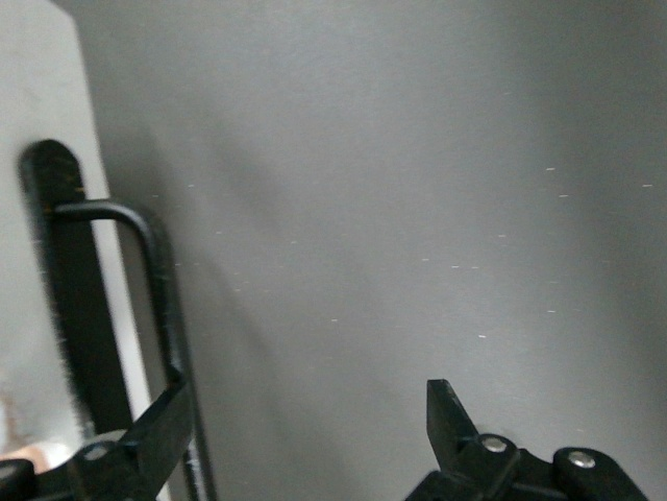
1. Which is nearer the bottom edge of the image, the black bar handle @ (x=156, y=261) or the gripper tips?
The gripper tips.
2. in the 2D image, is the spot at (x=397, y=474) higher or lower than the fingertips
Lower.
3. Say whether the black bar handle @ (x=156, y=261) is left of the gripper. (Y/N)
Y.
